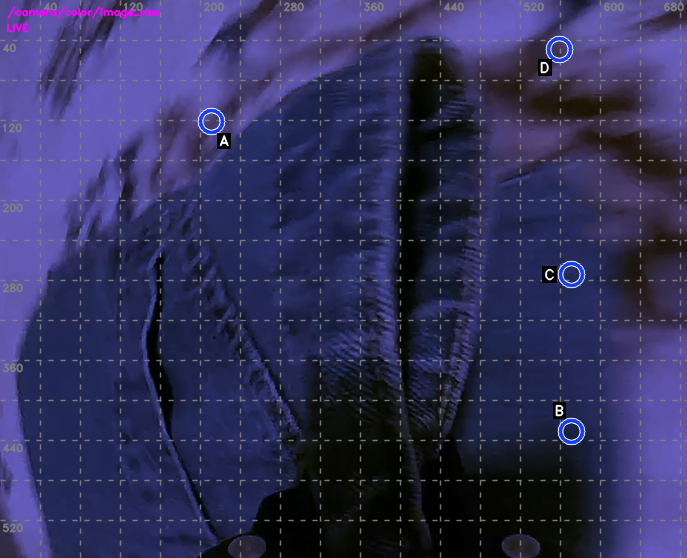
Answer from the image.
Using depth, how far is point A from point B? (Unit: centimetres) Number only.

20.9

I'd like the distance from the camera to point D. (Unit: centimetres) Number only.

16.5

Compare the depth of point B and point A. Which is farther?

point A

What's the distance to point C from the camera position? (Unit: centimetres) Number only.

14.7

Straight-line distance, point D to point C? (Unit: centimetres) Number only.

9.0

